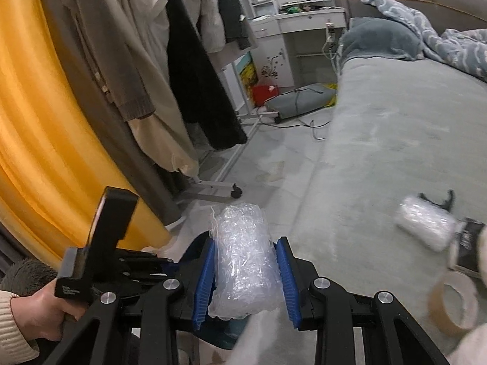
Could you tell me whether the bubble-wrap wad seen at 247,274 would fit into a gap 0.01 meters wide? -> no
